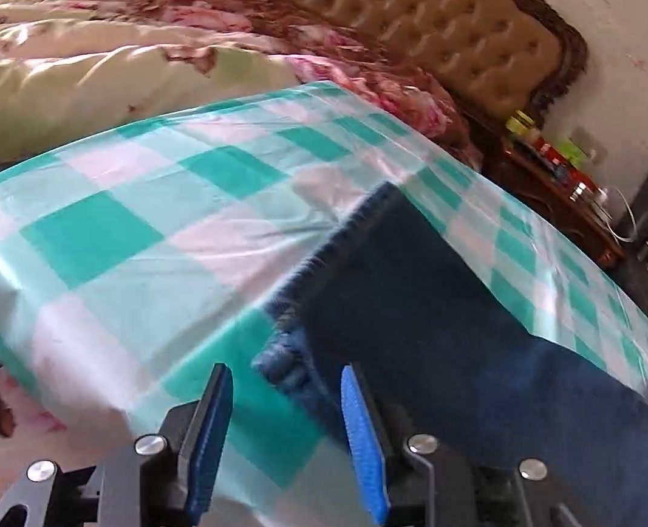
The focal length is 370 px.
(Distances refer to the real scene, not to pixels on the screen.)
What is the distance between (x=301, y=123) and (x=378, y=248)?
8.44 inches

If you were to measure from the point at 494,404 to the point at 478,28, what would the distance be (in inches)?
55.91

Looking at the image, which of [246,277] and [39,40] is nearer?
[246,277]

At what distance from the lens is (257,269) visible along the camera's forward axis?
178mm

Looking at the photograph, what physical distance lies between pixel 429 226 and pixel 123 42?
23.63 inches

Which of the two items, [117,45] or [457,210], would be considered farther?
[117,45]

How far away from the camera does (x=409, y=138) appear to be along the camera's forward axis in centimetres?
49.4

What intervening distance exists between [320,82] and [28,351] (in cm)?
53.8

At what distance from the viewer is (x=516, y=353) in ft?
0.734

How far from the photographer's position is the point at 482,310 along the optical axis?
230mm

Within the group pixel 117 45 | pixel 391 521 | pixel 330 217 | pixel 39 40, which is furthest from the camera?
pixel 117 45

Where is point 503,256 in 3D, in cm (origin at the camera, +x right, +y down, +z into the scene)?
(18.3, -0.9, 35.1)

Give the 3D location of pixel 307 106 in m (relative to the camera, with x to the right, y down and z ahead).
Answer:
(-0.016, -0.183, 0.411)

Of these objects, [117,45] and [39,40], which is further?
[117,45]

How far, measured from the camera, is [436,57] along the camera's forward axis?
124.1 cm

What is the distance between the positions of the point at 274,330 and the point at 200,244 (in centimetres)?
5.8

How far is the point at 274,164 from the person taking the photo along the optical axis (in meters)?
0.266

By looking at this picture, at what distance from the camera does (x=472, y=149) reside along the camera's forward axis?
117.6 centimetres

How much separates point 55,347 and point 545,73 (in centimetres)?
154.1

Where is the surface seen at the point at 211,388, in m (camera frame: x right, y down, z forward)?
(-0.031, 0.034, 0.096)

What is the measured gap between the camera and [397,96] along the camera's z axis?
77.1 cm

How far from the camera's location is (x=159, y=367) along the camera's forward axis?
12.1 centimetres

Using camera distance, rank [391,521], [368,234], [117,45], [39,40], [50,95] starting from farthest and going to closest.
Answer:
[117,45], [39,40], [50,95], [368,234], [391,521]
